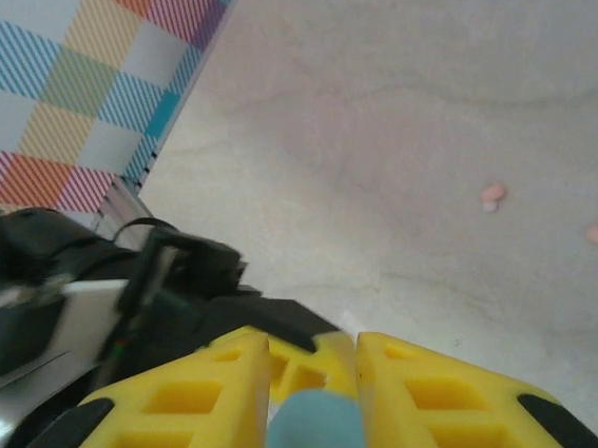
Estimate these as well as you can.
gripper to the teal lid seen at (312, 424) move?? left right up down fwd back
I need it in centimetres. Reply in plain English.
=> 0.0 centimeters right, 2.6 centimeters down and 0.1 centimeters forward to get there.
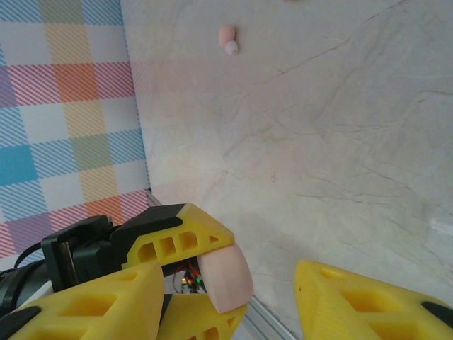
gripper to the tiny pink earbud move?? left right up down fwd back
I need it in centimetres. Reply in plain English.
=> 0.2 centimeters right, 7.0 centimeters up and 21.8 centimeters forward to get there.
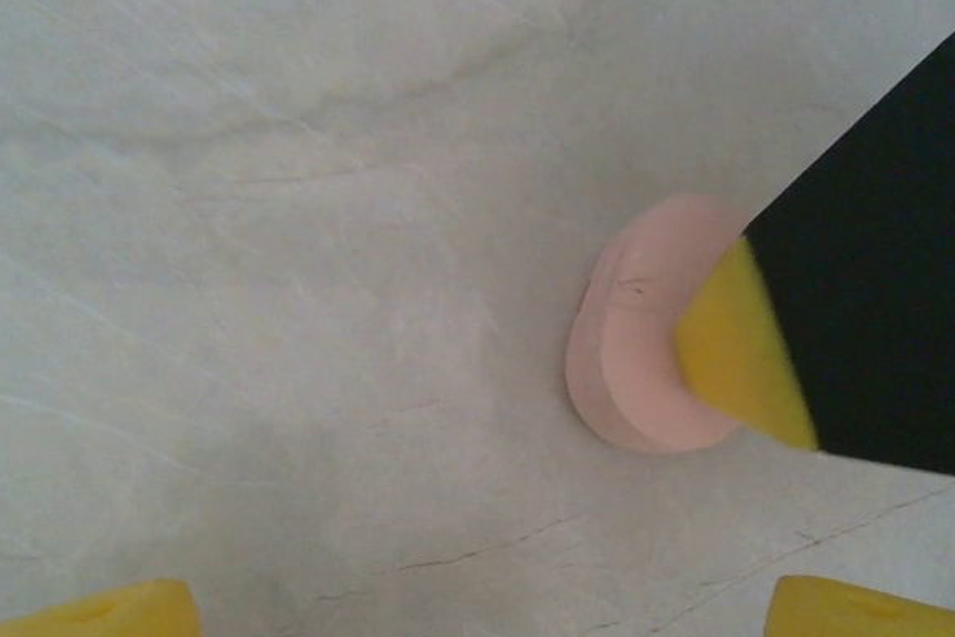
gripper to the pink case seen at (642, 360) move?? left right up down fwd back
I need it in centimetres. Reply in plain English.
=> 3.4 centimeters right, 1.5 centimeters up and 5.5 centimeters forward to get there.
